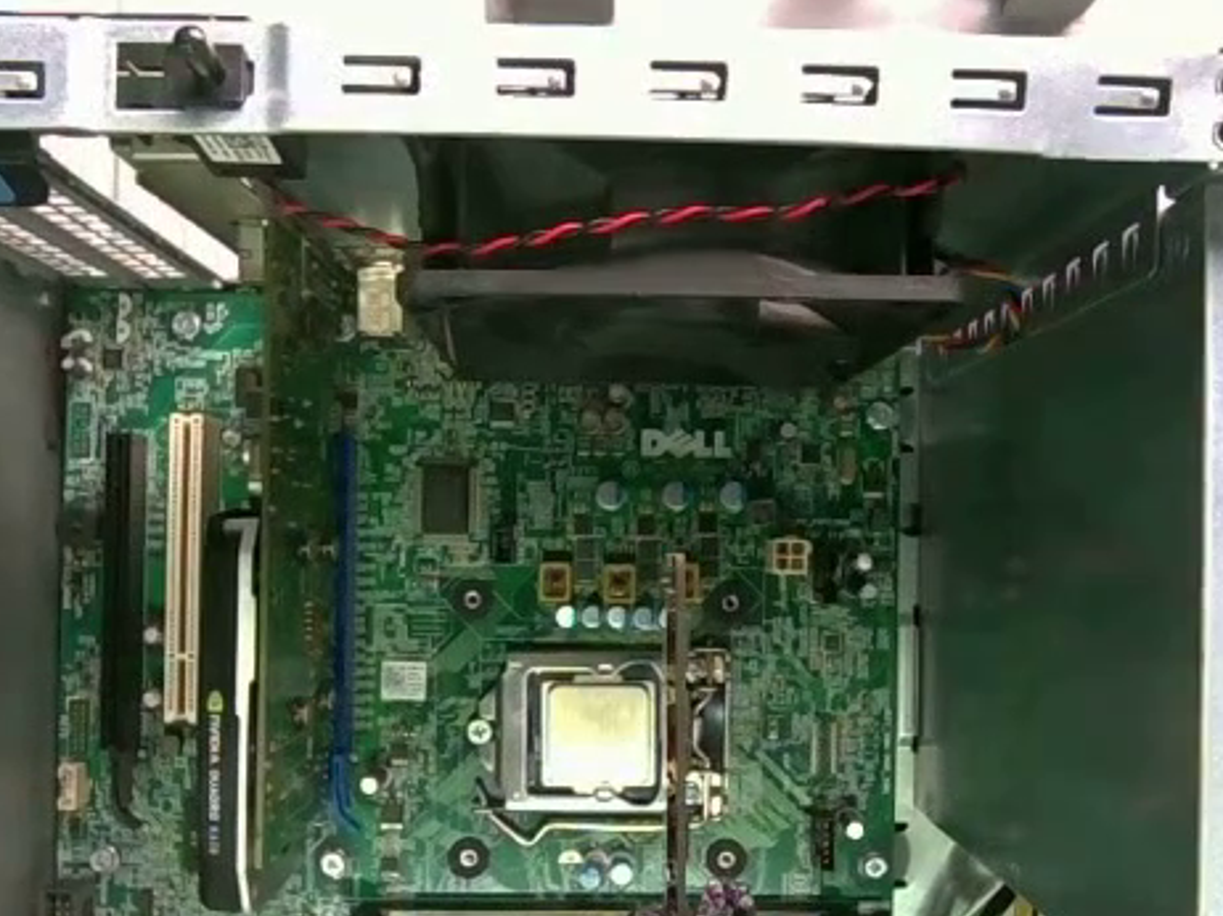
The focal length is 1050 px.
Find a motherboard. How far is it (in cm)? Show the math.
Pixel: (374, 697)
Edge pixels: (63, 679), (895, 728)
Apparent span = sqrt((895 - 63)**2 + (728 - 679)**2) = 833 px
True span ~ 24.3 cm
Depth = focal length * true span / apparent span = 1050 * 24.3 / 833 = 30.6 cm
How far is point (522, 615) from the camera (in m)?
0.31
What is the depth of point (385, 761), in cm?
30.5
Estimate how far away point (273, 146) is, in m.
0.16
